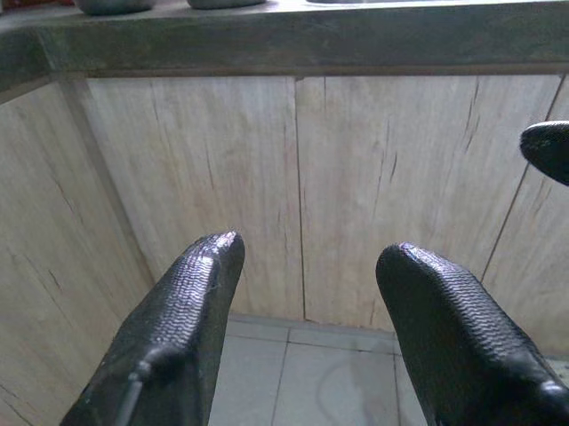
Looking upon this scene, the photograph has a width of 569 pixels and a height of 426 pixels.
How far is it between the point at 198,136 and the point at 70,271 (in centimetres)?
35.6

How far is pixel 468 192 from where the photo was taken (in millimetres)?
637

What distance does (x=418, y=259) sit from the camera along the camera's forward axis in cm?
8.6

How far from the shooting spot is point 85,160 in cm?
70.3

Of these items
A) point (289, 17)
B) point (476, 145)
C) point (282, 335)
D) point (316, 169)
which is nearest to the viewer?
point (289, 17)

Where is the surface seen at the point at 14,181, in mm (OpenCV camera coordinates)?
(-426, -52, 562)

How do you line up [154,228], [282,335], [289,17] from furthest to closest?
[282,335] → [154,228] → [289,17]

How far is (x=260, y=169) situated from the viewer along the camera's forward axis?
0.693 meters

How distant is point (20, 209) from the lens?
57.6cm

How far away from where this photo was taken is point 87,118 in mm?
690

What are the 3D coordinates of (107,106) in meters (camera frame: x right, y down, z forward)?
(-0.335, -0.200, 0.669)

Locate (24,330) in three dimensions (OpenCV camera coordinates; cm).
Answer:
(-43.9, 19.3, 60.3)

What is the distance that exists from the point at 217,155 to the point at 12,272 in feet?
1.258

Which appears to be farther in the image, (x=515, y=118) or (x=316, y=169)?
(x=316, y=169)

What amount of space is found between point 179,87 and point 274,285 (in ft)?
1.670

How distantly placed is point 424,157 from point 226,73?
35.7 cm

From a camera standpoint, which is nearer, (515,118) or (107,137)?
(515,118)

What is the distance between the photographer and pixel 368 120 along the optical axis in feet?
1.935

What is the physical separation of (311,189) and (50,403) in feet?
2.077

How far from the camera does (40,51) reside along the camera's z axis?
585 mm

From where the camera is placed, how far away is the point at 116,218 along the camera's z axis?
0.811m

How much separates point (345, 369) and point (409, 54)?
28.28 inches

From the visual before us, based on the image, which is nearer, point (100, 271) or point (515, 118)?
point (515, 118)
